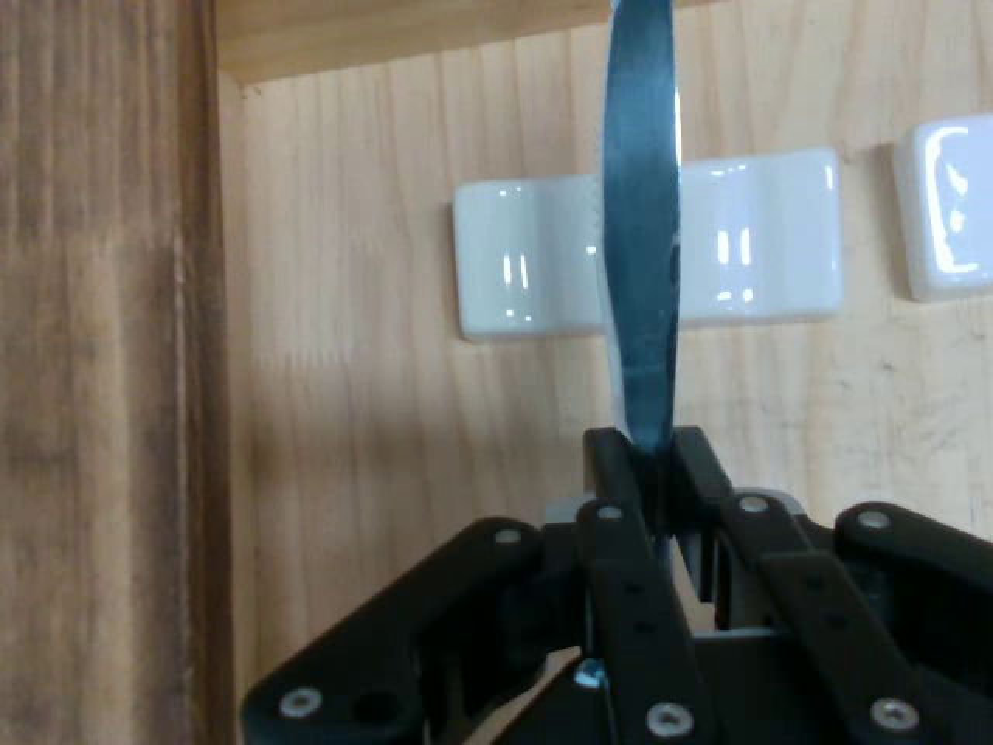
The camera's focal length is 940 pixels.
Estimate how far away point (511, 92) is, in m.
0.284
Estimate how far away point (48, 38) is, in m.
0.193
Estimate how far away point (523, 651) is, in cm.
14.1
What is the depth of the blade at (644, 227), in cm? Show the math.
Actual size: about 1.4 cm
Opposite edges: (604, 227), (678, 227)
Size in the image = 678 - 604 = 74 px
Distance from the camera = focal length * actual size / size in the image = 940 * 1.4 / 74 = 17.8 cm
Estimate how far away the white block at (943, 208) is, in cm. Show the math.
Actual size: about 4.5 cm
Opposite edges: (943, 120), (943, 297)
Size in the image = 297 - 120 = 177 px
Distance from the camera = focal length * actual size / size in the image = 940 * 4.5 / 177 = 23.9 cm
